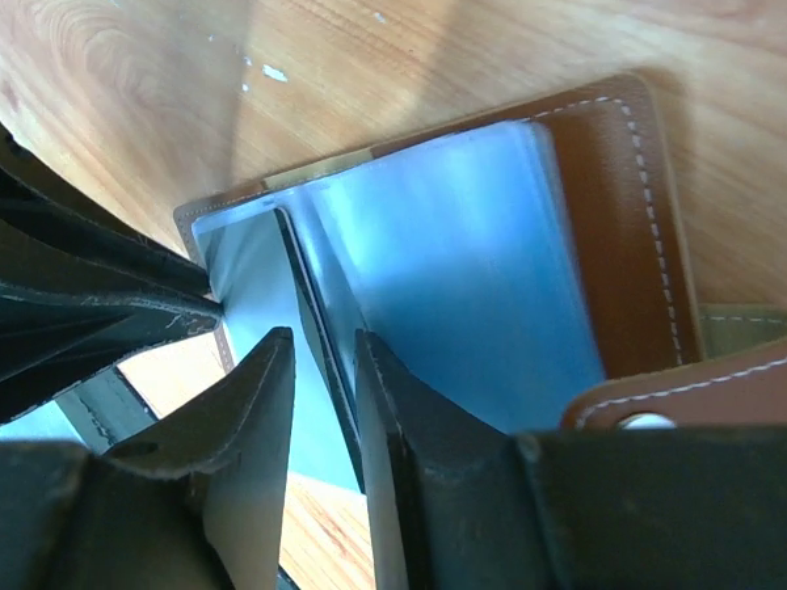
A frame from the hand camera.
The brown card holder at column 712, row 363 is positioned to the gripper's right.
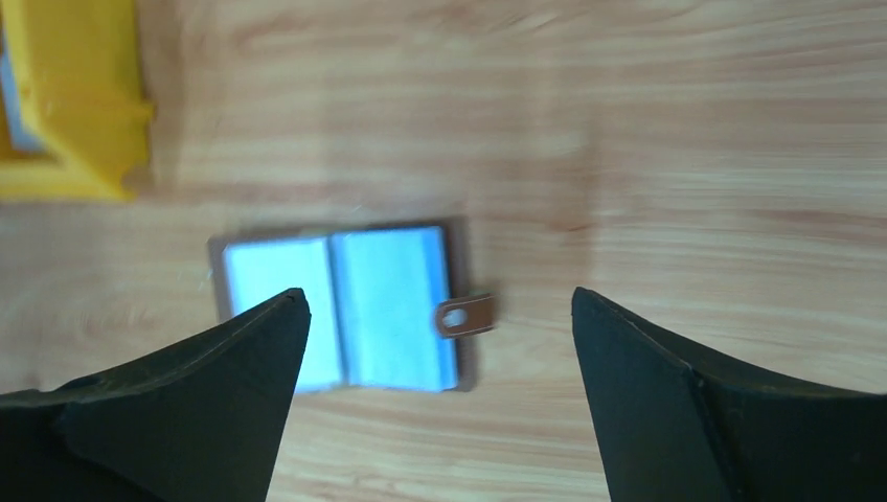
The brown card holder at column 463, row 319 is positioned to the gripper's right.
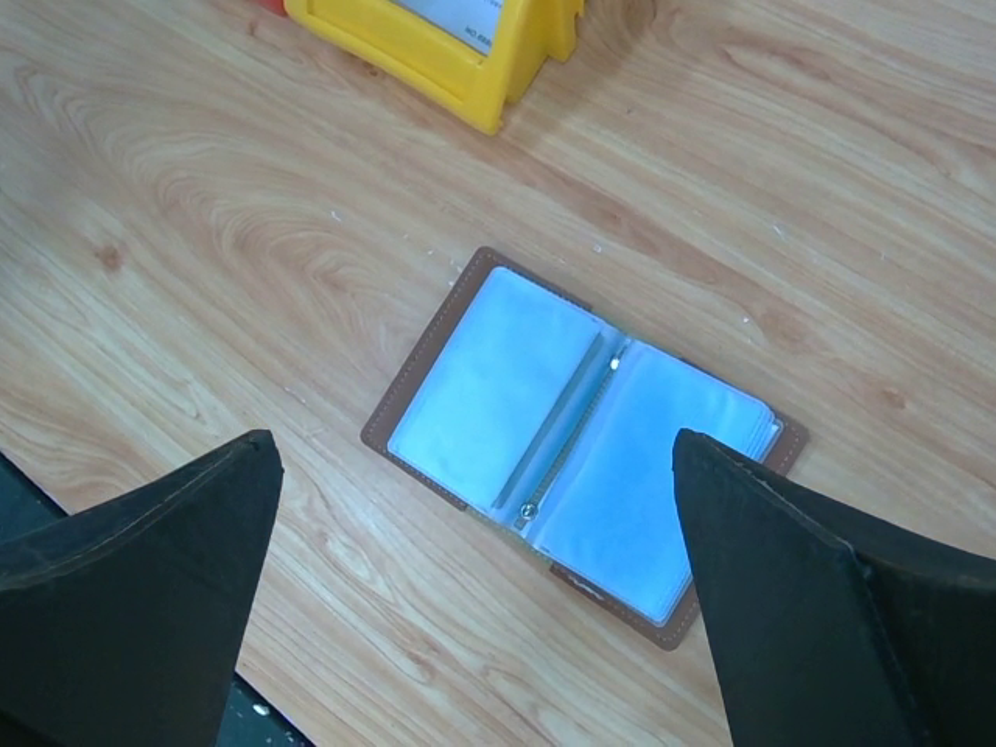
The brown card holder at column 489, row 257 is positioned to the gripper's right.
